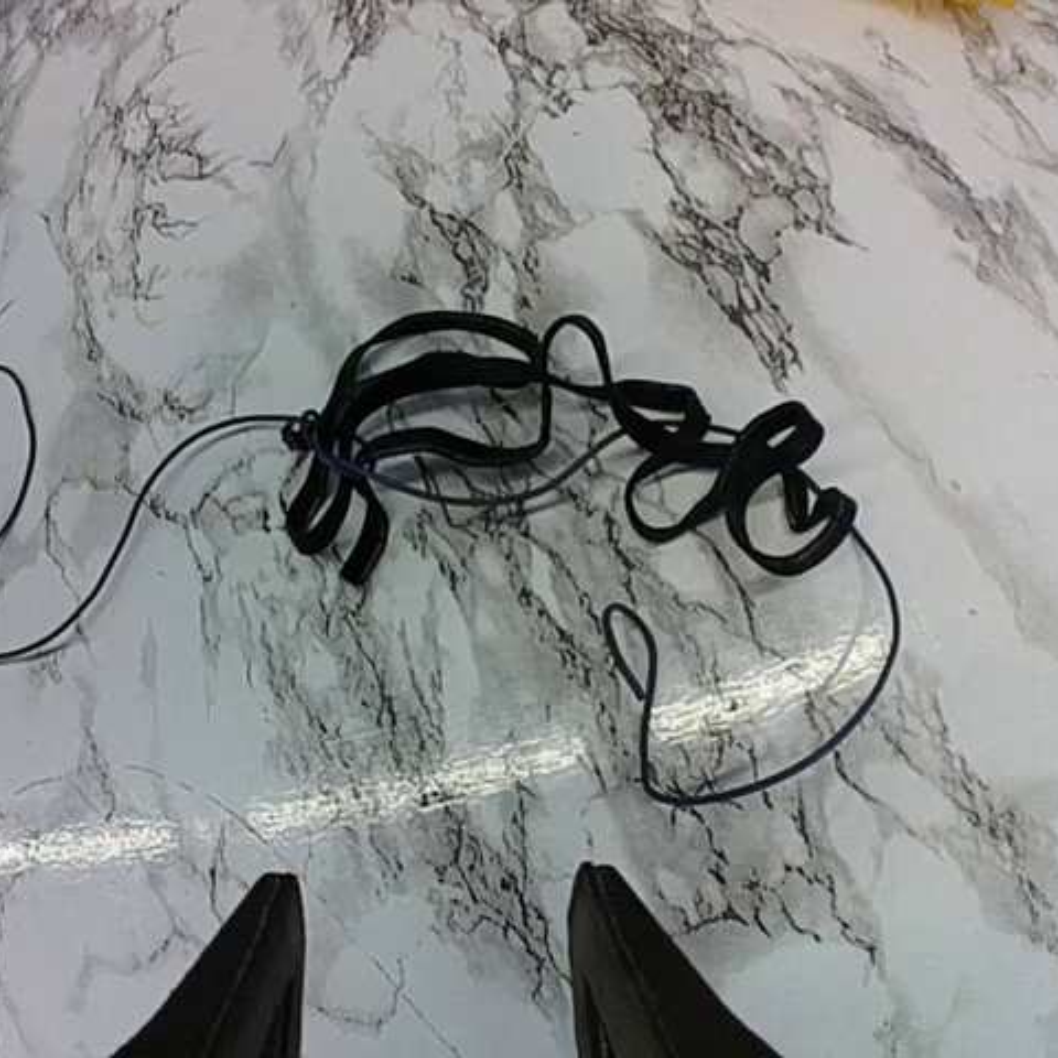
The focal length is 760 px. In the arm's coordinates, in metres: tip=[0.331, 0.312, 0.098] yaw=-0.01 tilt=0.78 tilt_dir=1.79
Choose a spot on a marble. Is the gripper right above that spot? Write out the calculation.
Marble: pixel (847, 221)
Spot straight below the gripper: (515, 837)
Offset right in the image ≈ 0.112 m
Offset up in the image ≈ 0.166 m
Image right, in the arm's axes = (cos(yaw), sin(yaw)) = (cos(-0.01), sin(-0.01)) = (1.000, -0.010)
Image up, in the arm's axes = (-sin(yaw), cos(yaw)) = (0.010, 1.000)
Move = offset right × image right + offset up × image up = 0.112 × (1.000, -0.010) + 0.166 × (0.010, 1.000) = (0.114, 0.165) m
Target = tip + move = (0.331, 0.312) + (0.114, 0.165) = (0.445, 0.477) m
Length of the move = √(0.114² + 0.165²) = 0.201 m
Lined up (within 0.02 m)? 0.201 ≥ 0.02, so no
